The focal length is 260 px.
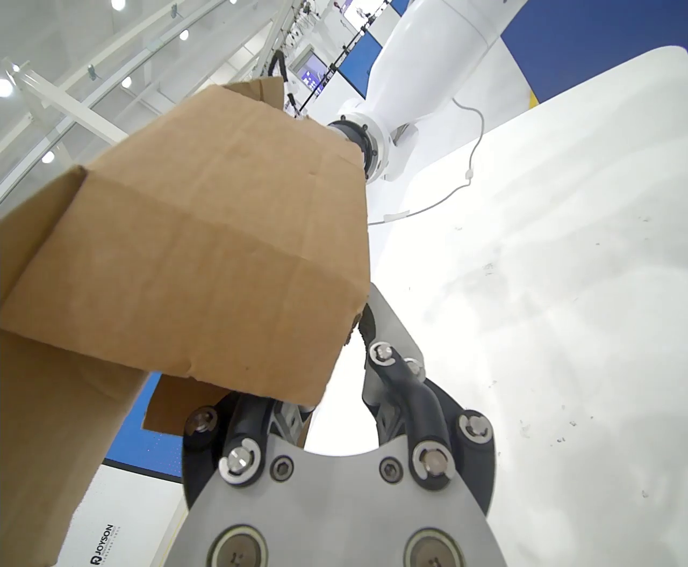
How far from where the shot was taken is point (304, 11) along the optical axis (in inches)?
198.99

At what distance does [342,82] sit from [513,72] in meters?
2.715

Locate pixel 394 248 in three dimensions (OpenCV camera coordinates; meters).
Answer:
(0.156, -0.111, 0.676)

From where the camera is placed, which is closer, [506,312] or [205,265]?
[205,265]

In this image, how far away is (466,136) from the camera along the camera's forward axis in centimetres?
201.6

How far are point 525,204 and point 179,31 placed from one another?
578.4cm

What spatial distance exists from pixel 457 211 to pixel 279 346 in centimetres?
59.1

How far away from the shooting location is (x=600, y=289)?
0.284 m

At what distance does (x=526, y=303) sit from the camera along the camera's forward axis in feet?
1.137

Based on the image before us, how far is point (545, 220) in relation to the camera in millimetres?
382

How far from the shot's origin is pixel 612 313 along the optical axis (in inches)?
10.36

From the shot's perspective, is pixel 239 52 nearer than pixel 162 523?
No

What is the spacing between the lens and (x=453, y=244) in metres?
0.514

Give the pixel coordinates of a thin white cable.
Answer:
[471, 162]

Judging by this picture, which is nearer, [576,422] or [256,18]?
[576,422]

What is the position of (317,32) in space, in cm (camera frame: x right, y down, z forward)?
(-37.0, -554.6, 519.6)

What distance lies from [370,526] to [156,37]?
229.44 inches

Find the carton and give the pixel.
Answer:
(203, 241)

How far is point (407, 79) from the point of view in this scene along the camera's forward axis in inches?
9.45
